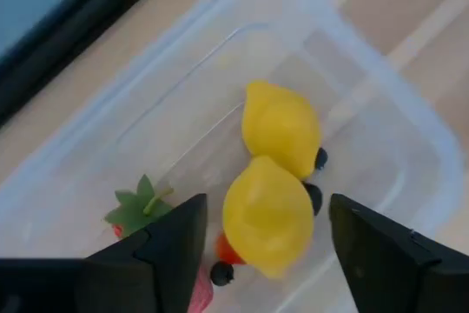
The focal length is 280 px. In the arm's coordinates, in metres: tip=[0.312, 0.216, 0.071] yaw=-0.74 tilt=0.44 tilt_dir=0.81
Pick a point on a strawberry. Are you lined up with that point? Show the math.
Strawberry: pixel (136, 209)
Where the gripper would land: (265, 205)
Offset right in the image ≈ -0.081 m
Offset up in the image ≈ -0.006 m
Image right, in the arm's axes = (cos(yaw), sin(yaw)) = (cos(-0.74), sin(-0.74)) = (0.738, -0.674)
Image up, in the arm's axes = (-sin(yaw), cos(yaw)) = (0.674, 0.738)
Move = offset right * image right + offset up * image up = -0.081 * (0.738, -0.674) + (-0.006) * (0.674, 0.738) = (-0.064, 0.050) m
Goal = tip + move = (0.312, 0.216) + (-0.064, 0.050) = (0.248, 0.266) m
Distance to move = sqrt((-0.064)^2 + 0.050^2) = 0.081 m
Lined up (within 0.02 m)? 0.081 >= 0.02, so no
